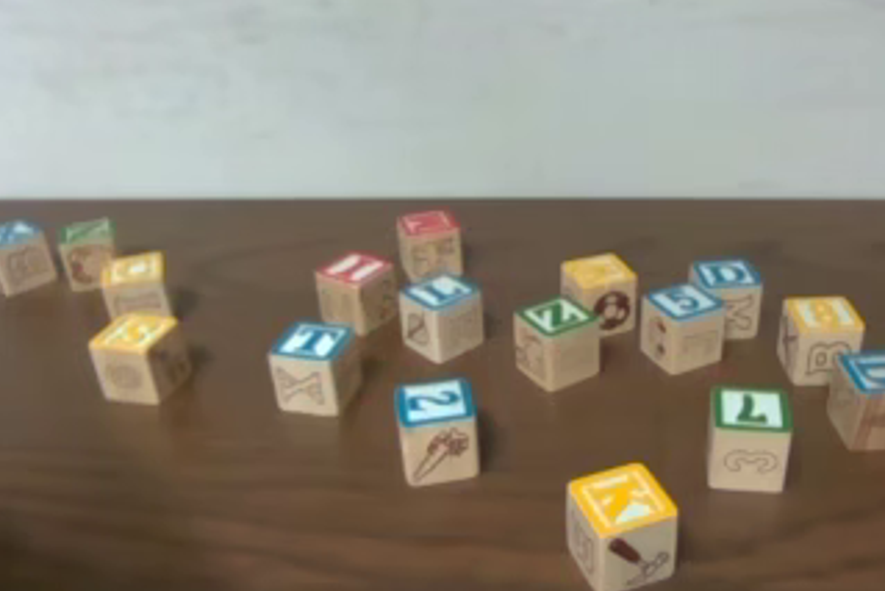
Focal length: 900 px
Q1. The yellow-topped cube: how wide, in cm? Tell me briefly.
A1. Edge to edge, the yellow-topped cube spans 4.2cm.

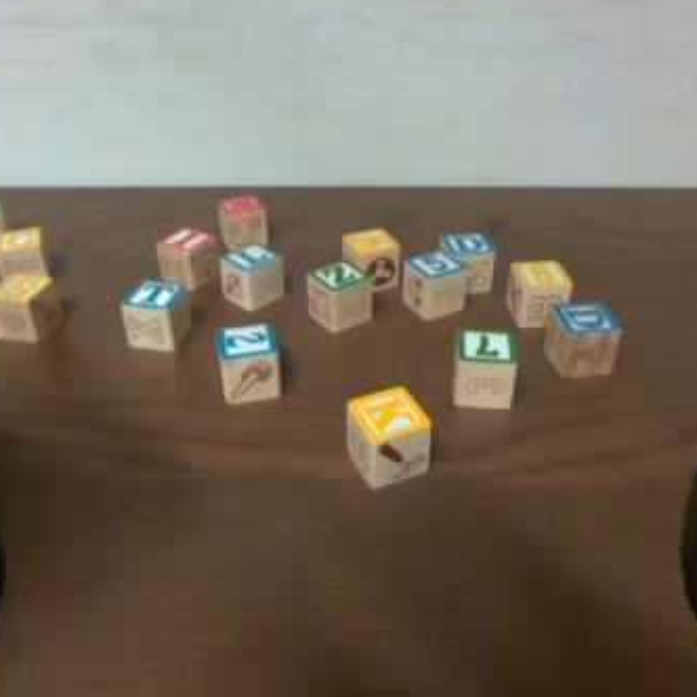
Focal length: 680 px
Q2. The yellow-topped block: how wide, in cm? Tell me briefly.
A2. Edge to edge, the yellow-topped block spans 4.3cm.

